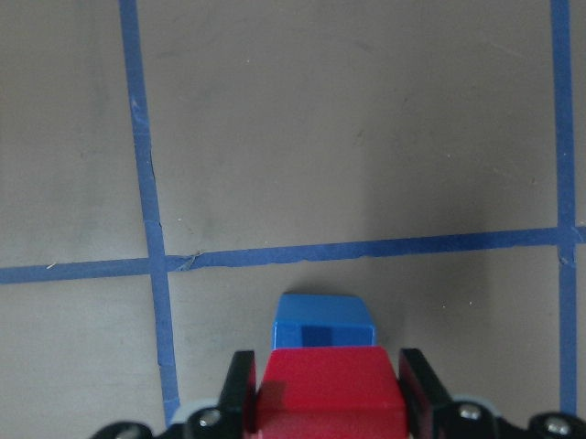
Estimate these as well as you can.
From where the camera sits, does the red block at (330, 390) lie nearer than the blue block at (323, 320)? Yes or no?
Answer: Yes.
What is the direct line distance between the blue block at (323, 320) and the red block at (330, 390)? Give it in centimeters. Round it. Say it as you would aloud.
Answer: Six centimetres.
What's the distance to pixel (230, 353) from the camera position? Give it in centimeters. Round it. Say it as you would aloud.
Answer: Twenty-six centimetres.
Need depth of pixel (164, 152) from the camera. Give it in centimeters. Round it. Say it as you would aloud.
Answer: Twenty-five centimetres.
